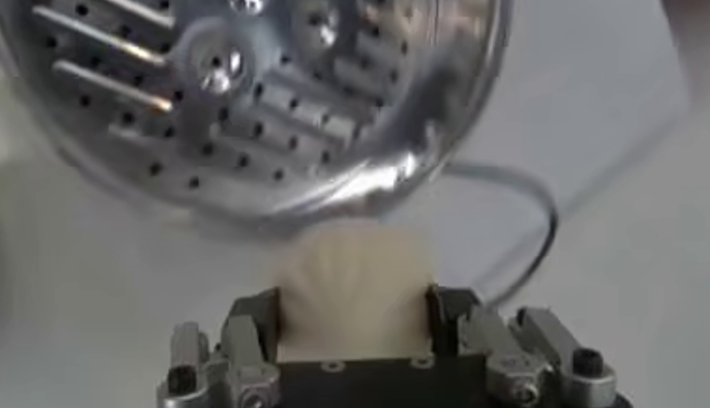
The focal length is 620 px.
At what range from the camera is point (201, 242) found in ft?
1.728

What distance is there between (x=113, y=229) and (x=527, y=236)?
41.9 centimetres

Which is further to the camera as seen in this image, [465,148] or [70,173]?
[465,148]

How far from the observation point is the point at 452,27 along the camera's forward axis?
39.9 cm

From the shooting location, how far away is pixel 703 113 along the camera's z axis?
2.427 feet

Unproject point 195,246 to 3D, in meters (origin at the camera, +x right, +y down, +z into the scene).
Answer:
(-0.136, 0.036, 0.524)

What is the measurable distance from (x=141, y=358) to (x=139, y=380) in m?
0.019

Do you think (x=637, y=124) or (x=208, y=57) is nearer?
(x=208, y=57)

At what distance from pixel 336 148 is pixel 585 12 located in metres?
0.426

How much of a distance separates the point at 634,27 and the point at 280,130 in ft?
1.725

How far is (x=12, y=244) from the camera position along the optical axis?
45.4cm

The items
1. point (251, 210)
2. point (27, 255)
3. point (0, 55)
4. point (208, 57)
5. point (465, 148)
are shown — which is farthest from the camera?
point (465, 148)

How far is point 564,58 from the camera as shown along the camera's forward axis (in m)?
0.675

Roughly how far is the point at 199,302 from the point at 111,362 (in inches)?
3.31

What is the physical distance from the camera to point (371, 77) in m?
0.410

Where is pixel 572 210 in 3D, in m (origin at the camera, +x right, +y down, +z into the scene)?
(0.231, 0.006, 0.672)

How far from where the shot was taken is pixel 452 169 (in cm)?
62.3

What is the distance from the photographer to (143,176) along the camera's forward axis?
0.349m

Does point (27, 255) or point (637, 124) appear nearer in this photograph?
point (27, 255)

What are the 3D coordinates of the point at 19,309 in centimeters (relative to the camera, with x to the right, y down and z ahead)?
(-25.6, 8.1, 46.2)

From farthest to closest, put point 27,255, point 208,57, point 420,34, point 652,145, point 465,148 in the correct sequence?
point 652,145
point 465,148
point 27,255
point 420,34
point 208,57

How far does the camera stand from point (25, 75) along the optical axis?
0.849 ft

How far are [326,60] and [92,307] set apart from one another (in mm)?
277
